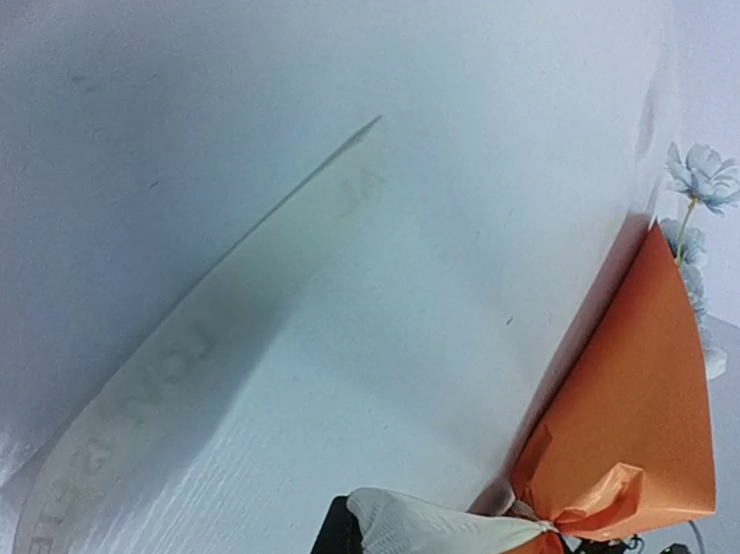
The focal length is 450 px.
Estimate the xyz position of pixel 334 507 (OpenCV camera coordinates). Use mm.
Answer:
(-7, 47, 83)

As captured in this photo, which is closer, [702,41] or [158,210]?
[158,210]

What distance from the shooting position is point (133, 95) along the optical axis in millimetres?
77

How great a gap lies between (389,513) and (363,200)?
8.5 cm

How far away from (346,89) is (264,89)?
25mm

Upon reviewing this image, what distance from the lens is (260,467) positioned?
0.438 feet

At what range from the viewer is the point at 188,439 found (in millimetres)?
112

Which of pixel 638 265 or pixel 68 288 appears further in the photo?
pixel 638 265

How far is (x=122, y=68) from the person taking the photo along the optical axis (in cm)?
7.4

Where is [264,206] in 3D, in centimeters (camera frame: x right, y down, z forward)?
(-2.6, -1.7, 10.8)

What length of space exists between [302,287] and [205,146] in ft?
0.158

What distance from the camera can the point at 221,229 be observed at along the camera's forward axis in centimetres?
10.1

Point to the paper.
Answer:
[642,410]

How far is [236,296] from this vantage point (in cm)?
11.0

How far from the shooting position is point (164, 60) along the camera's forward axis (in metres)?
0.079

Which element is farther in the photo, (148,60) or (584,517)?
(584,517)

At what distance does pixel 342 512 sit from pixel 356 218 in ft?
0.264

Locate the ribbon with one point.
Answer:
(463, 538)

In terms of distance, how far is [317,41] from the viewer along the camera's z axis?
10.2 centimetres
